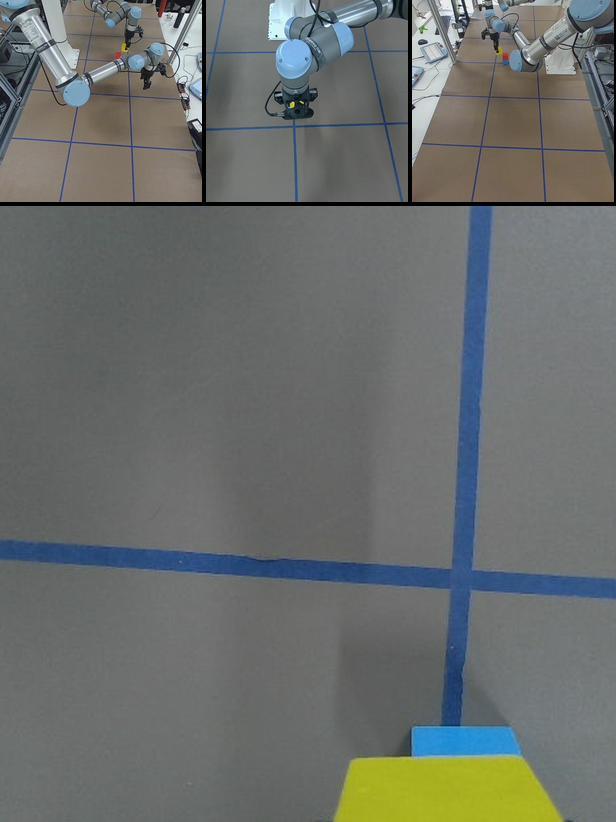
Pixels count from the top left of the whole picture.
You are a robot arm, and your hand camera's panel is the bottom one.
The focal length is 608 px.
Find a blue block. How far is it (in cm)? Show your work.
Pixel: (464, 739)
Edge pixels: (410, 741), (517, 741)
Span in pixels = 517 - 410 = 107 px
Physical span: about 5.0 cm
Depth = focal length * physical span / span in pixels = 608 * 5.0 / 107 = 28.4 cm
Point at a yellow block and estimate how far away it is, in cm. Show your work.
Pixel: (445, 799)
Edge pixels: (342, 795), (547, 795)
Span in pixels = 547 - 342 = 205 px
Physical span: about 5.1 cm
Depth = focal length * physical span / span in pixels = 608 * 5.1 / 205 = 15.1 cm
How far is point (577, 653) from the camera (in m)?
0.30
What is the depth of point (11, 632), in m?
0.30
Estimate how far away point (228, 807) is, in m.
0.31
